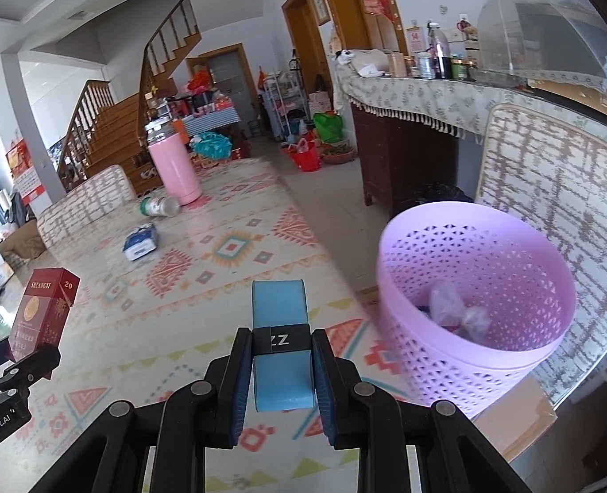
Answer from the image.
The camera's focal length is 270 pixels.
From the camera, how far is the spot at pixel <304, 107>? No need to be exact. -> 3.67 meters.
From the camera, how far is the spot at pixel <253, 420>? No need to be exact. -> 0.15 meters.
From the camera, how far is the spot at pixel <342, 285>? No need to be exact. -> 0.25 meters.
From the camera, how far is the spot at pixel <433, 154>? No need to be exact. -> 1.41 meters.
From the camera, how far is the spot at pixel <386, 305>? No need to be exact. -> 0.21 meters.
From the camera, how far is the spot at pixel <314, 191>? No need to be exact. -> 2.27 meters.
